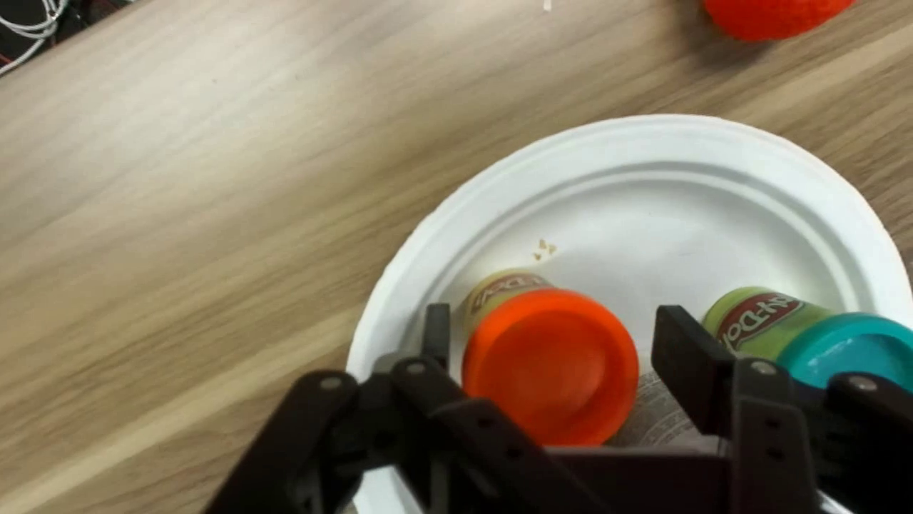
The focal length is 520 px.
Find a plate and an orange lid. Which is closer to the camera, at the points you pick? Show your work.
Plate: at (660, 209), depth ~ 19.1 cm
Orange lid: at (550, 359), depth ~ 15.4 cm
Compare the depths: 15.4 < 19.1
Closer: orange lid
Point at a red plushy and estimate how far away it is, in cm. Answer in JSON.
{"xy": [756, 20], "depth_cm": 15.2}
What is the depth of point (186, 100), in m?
0.170
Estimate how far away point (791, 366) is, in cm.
15.8
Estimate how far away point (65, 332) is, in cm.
18.6
